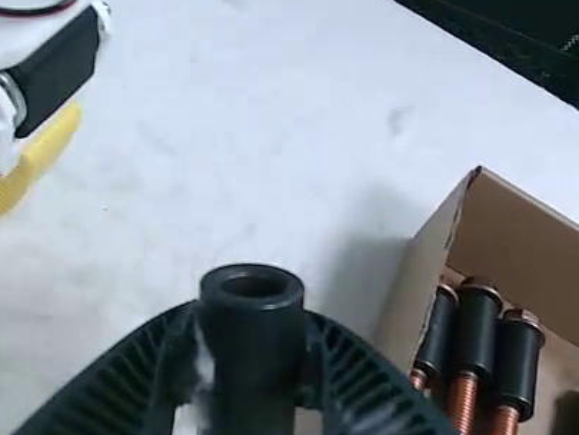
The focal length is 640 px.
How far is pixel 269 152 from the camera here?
29.3cm

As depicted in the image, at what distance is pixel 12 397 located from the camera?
183mm

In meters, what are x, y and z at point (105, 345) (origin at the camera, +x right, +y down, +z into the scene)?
(-0.059, 0.041, 0.204)

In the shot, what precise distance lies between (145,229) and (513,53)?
0.553m

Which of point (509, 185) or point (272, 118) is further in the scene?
point (272, 118)

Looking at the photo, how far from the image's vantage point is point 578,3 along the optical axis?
23.95 inches

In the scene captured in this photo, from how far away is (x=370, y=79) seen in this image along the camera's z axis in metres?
0.365

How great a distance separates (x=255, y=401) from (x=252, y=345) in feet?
0.039

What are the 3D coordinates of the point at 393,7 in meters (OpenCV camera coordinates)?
(0.069, -0.138, 0.428)

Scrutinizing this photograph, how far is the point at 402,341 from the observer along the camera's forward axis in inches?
8.14

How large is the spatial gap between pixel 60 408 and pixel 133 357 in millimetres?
19

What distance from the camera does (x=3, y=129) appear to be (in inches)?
6.02

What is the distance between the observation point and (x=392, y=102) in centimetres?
35.8

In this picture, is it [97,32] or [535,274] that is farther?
[535,274]

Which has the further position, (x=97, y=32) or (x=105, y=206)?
(x=105, y=206)

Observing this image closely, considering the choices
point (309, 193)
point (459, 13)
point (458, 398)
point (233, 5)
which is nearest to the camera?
point (458, 398)

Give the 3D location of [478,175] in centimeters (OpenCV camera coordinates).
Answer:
(7.5, -1.7, 25.8)

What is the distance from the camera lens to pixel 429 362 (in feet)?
0.746

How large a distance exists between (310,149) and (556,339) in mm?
139

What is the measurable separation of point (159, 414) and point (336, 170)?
21.2cm

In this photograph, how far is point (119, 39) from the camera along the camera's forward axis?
0.303 metres

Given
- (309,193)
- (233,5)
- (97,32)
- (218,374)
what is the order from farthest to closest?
(233,5) > (309,193) > (97,32) > (218,374)

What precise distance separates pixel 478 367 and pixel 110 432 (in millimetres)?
174
